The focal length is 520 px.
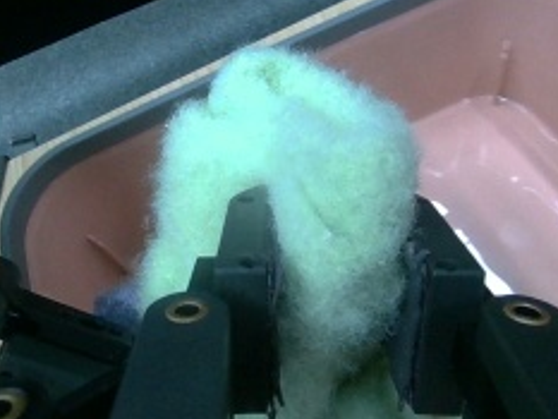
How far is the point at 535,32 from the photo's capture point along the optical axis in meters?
0.25

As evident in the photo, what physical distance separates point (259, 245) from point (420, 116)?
9.50 inches

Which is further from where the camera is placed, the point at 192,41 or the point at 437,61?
the point at 192,41

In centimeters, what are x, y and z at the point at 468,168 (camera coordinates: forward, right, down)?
(27.7, 10.1, -2.2)

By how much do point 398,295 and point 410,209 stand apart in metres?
0.01

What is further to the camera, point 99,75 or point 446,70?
point 99,75

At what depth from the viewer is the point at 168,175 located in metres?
0.09

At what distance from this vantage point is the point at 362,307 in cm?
8.4

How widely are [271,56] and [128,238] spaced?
20.3 centimetres

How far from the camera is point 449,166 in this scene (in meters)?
0.28

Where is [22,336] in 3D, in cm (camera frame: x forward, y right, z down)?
(8.8, -4.4, 2.2)

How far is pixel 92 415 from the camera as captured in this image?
0.06 meters

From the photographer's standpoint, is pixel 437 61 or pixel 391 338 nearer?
pixel 391 338

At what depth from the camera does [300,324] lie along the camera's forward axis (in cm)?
8.6

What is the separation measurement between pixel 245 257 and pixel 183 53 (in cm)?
89.6

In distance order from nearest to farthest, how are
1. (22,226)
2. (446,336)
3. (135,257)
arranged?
(446,336) → (22,226) → (135,257)

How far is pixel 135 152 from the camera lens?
0.778ft

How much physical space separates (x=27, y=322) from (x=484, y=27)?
247 mm

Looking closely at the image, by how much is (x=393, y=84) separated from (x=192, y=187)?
0.662ft

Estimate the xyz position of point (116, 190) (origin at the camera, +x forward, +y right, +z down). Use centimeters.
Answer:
(24.9, -7.8, -0.9)

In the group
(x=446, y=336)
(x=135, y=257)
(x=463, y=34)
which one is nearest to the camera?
(x=446, y=336)

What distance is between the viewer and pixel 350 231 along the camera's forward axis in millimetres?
83

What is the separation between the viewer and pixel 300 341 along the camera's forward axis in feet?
0.28
